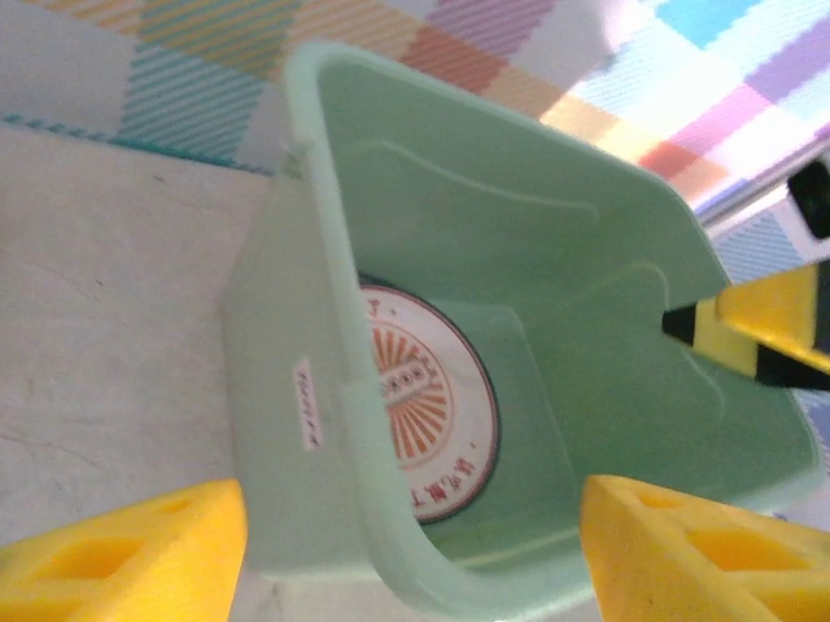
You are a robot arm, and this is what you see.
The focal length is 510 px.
How big is the gap between the gripper tips and the bin seen at (297, 426)?
[A] 3.0 cm [B] 6.5 cm [C] 14.0 cm
=> C
